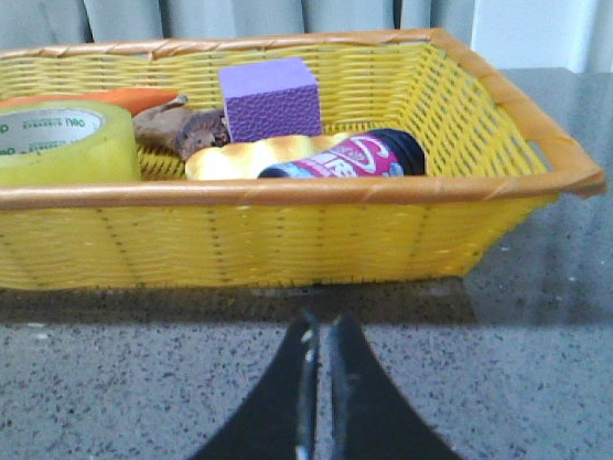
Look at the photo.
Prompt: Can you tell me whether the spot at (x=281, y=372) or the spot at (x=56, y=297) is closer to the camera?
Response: The spot at (x=281, y=372)

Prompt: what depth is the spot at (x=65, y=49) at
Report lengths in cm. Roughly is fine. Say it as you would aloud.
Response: Forty-five centimetres

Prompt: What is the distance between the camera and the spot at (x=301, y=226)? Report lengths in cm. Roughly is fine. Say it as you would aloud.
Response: Twenty centimetres

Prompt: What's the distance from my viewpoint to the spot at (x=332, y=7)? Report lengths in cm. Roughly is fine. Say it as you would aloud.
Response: Sixty centimetres

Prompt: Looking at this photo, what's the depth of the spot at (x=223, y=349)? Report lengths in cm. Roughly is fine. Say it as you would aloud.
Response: Twenty-two centimetres

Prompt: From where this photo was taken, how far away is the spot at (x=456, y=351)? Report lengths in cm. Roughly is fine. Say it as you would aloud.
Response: Twenty-two centimetres

